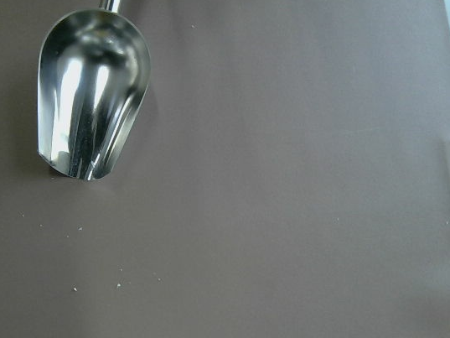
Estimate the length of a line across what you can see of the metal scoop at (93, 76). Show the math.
Actual size ≈ 15.0 cm
Edge pixels: (89, 180), (96, 9)
Apparent size = √((96 - 89)² + (180 - 9)²) = 171 px
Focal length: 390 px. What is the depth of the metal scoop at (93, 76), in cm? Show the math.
Depth = focal length × actual size / apparent size = 390 × 15.0 / 171 = 34.2 cm
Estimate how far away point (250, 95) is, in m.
0.388
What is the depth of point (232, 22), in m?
0.394
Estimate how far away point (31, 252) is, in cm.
35.8
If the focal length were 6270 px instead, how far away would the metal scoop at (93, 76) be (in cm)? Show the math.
Depth = focal length × actual size / apparent size = 6270 × 15.0 / 171 = 550.0 cm
